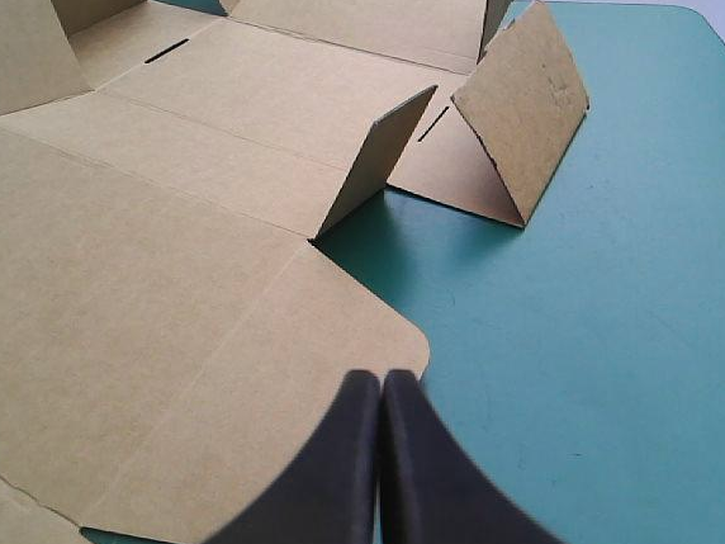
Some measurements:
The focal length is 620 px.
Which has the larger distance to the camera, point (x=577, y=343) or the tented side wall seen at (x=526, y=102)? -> tented side wall seen at (x=526, y=102)
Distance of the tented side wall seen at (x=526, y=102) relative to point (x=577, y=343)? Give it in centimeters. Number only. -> 18.2
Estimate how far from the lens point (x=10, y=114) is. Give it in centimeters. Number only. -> 48.8
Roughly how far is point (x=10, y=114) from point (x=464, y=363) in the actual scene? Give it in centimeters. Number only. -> 40.0
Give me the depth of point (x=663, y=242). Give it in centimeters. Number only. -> 39.9
